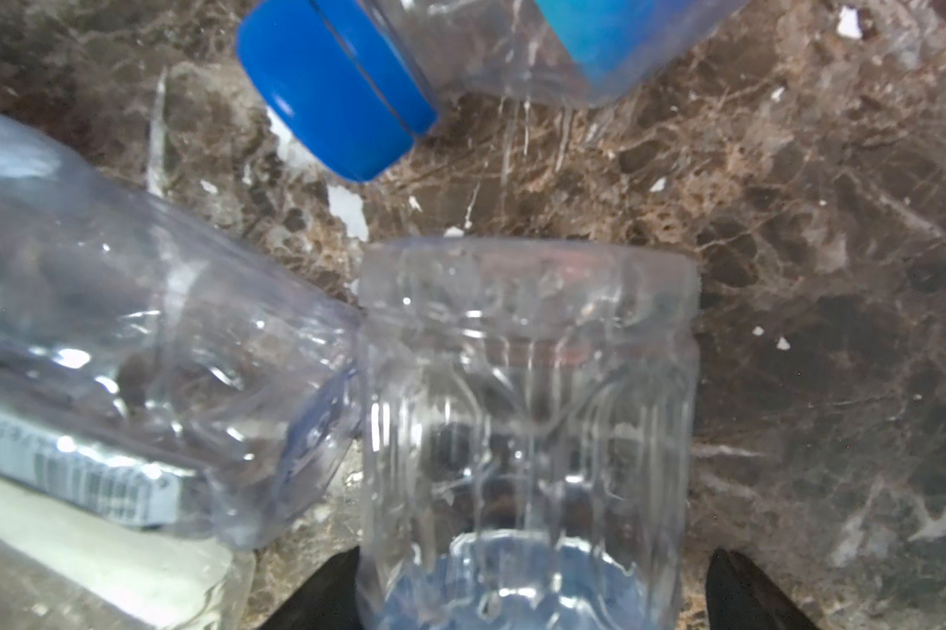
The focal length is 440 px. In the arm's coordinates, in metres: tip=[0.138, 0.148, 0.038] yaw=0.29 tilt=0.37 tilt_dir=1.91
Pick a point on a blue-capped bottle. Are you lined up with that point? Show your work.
Blue-capped bottle: at (391, 55)
Spot straight below the gripper: (531, 502)
Offset right in the image ≈ -0.022 m
Offset up in the image ≈ 0.093 m
Image right, in the arm's axes = (cos(yaw), sin(yaw)) = (cos(0.29), sin(0.29)) = (0.958, 0.286)
Image up, in the arm's axes = (-sin(yaw), cos(yaw)) = (-0.286, 0.958)
Move = offset right × image right + offset up × image up = -0.022 × (0.958, 0.286) + 0.093 × (-0.286, 0.958) = (-0.048, 0.083) m
New position = tip + move = (0.138, 0.148) + (-0.048, 0.083) = (0.090, 0.231) m
Distance to move = √((-0.048)² + 0.083²) = 0.096 m
Lined up (within 0.02 m)? 0.096 ≥ 0.02, so no
